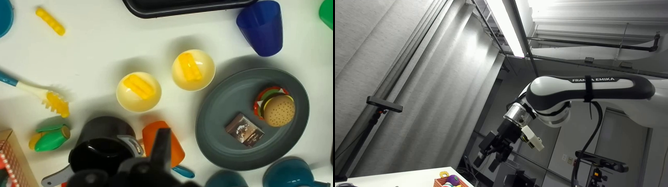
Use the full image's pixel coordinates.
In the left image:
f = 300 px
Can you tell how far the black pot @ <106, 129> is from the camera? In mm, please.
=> 545
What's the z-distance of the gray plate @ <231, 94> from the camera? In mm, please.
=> 613
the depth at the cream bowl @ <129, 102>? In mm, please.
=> 577
